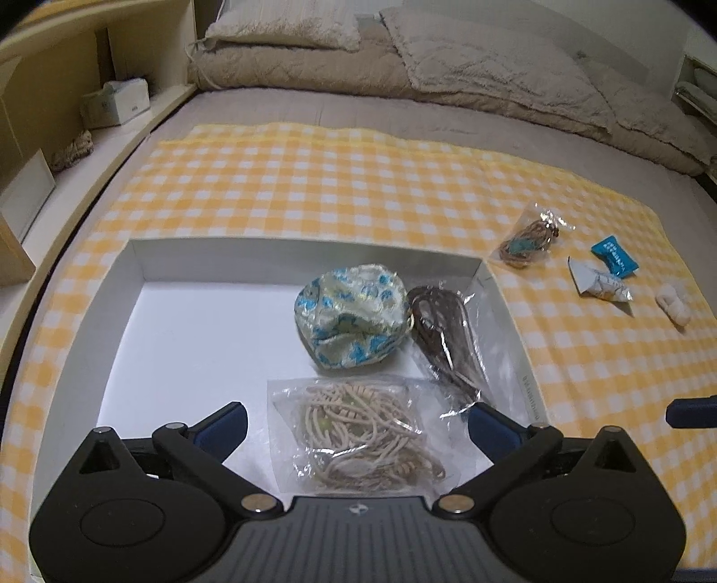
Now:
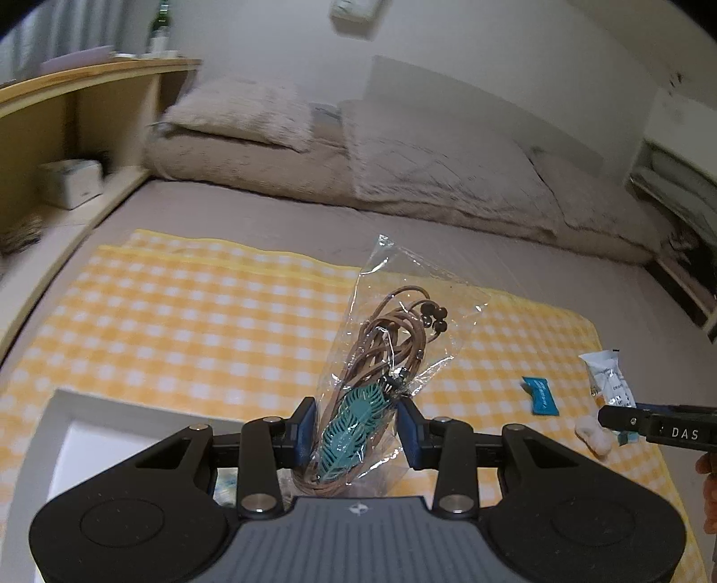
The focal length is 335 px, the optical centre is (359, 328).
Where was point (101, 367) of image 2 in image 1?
[177, 230]
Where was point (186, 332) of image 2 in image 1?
[267, 193]
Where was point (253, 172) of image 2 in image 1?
[307, 71]
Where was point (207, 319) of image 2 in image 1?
[288, 181]
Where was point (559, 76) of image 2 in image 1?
out of view
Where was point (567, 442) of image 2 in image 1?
[650, 307]
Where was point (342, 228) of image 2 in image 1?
[405, 114]
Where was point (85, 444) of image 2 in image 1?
[160, 298]
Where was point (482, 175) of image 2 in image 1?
[533, 71]
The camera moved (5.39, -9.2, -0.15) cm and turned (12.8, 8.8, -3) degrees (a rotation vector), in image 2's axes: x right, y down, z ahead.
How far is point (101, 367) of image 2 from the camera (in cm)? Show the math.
Match in image 1: (177, 230)
Lens distortion: too large to triangulate
Depth by eye ≈ 29.3 cm
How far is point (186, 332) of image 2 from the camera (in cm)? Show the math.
Match in image 1: (267, 193)
Lens distortion: too large to triangulate
Depth by eye ≈ 37.8 cm
